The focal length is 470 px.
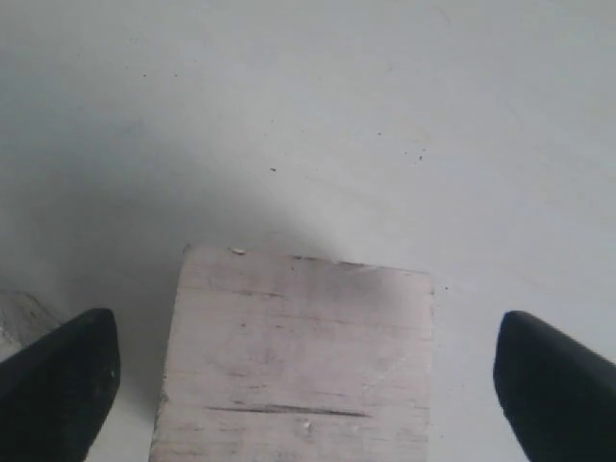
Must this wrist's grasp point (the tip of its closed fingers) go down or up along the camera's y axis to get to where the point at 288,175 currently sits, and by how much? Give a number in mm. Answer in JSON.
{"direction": "up", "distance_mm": 50}

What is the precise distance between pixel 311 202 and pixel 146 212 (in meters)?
0.079

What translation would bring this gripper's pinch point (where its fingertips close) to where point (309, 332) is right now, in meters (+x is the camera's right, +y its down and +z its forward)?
(0.001, 0.004, 0.023)

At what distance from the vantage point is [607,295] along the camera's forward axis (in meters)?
0.243

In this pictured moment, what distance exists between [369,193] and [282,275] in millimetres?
106

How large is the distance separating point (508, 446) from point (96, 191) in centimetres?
22.7

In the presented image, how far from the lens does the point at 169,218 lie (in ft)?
0.749

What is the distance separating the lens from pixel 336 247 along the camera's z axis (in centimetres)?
23.3

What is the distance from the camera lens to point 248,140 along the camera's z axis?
0.240m

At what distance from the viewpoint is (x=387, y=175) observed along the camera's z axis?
0.800 ft

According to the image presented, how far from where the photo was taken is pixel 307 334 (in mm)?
143

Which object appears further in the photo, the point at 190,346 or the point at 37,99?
the point at 37,99

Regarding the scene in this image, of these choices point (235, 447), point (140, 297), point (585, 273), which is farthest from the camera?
point (585, 273)

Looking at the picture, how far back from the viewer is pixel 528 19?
0.278 m

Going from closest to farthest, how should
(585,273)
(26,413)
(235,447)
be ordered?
(26,413) → (235,447) → (585,273)

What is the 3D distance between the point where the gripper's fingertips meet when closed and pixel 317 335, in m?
0.024

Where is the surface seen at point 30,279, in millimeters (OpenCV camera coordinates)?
(-125, 30, 217)

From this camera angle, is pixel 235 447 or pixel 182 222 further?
pixel 182 222

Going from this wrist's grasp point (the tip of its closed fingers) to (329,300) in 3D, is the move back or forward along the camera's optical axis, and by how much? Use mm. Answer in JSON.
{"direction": "forward", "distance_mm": 26}

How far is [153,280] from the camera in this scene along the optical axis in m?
0.221

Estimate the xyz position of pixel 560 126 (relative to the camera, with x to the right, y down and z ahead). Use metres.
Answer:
(0.140, -0.047, 0.263)

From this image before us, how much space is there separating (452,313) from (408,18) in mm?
162

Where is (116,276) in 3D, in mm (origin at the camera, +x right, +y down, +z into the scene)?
(-87, 30, 220)

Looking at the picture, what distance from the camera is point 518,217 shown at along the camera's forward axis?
0.812 ft

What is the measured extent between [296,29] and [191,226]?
0.120m

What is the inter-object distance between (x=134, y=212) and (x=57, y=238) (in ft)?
0.117

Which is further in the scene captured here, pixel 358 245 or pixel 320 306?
pixel 358 245
